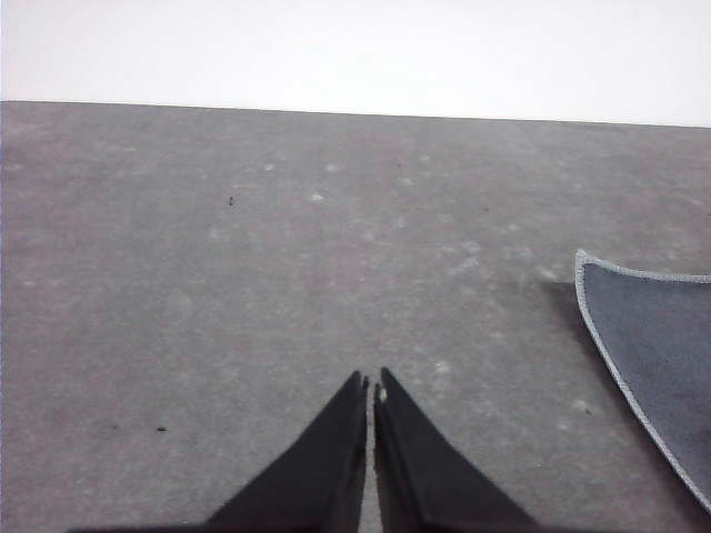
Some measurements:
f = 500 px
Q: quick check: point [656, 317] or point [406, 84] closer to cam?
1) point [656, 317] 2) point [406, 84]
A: 1)
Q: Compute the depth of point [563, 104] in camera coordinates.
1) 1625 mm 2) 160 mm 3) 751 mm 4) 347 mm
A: 3)
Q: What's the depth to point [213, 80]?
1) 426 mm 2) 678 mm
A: 2)
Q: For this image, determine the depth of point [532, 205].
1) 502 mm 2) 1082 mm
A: 1)
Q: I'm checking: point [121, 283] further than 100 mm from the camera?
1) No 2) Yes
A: 2)
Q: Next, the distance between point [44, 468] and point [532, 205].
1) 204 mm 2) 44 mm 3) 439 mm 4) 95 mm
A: 3)
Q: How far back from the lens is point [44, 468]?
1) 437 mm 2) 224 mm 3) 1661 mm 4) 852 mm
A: 2)
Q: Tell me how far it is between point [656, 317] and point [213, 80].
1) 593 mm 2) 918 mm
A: 1)
